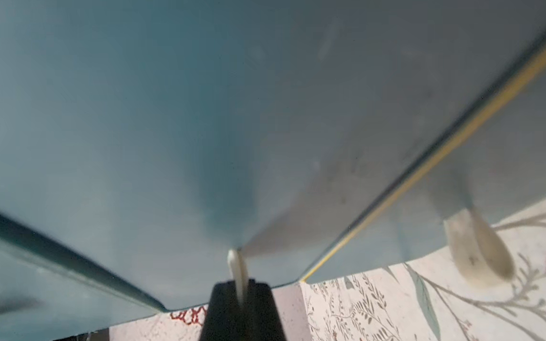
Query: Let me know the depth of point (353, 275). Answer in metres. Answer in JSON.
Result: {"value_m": 0.326}
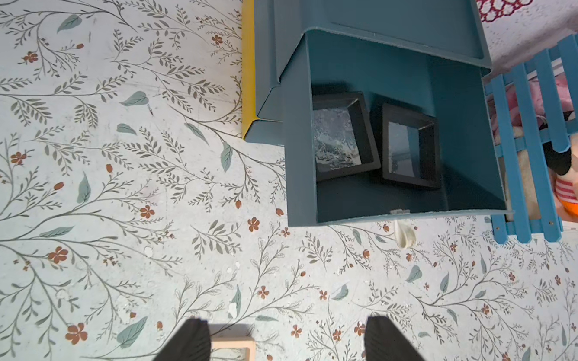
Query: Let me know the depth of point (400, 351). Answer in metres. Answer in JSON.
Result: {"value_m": 0.075}
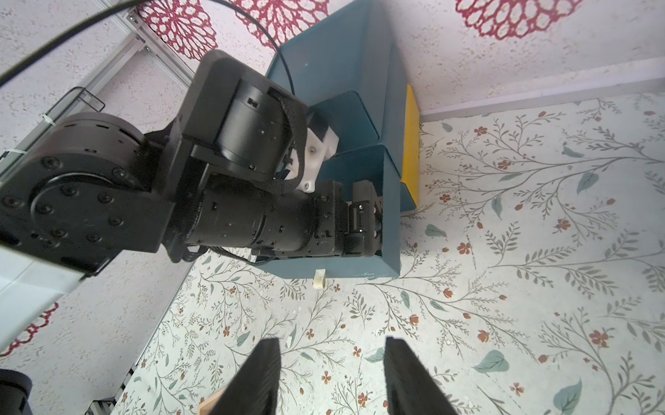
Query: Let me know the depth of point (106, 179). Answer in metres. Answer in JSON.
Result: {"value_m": 0.138}
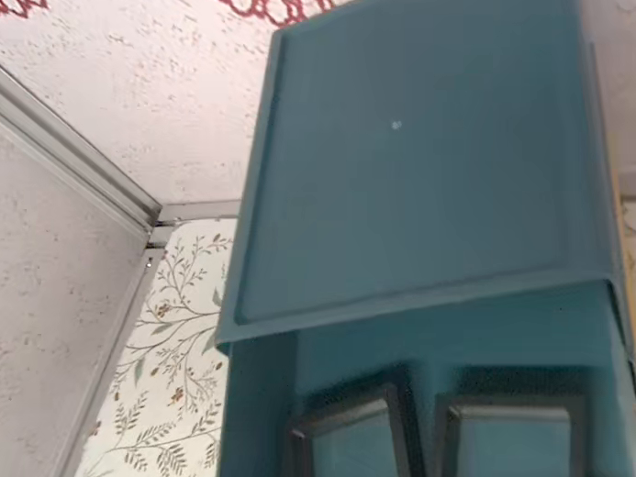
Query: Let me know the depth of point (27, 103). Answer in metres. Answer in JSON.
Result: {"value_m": 0.707}
